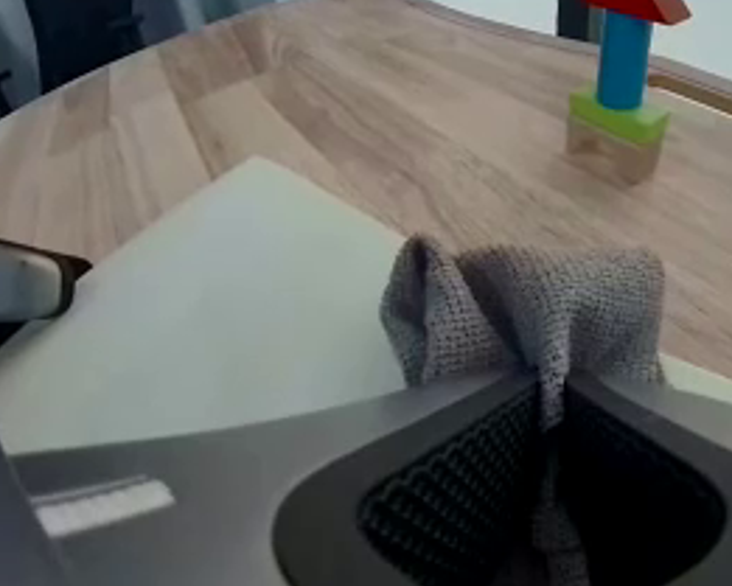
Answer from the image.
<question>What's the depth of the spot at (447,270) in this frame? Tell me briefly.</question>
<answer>Roughly 123mm.</answer>
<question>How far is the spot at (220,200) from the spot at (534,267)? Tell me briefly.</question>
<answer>Estimated: 154mm.</answer>
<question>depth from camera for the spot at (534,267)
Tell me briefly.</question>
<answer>110mm.</answer>
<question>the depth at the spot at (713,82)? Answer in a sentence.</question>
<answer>The spot at (713,82) sits about 259mm away.</answer>
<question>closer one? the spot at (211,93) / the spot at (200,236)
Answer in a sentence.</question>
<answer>The spot at (200,236) is nearer.</answer>
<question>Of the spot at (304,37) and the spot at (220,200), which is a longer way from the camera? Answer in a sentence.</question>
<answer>The spot at (304,37) is the farther one.</answer>
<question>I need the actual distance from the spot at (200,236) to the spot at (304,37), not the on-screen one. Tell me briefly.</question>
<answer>roughly 426mm</answer>
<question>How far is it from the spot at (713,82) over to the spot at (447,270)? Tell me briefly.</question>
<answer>Roughly 358mm.</answer>
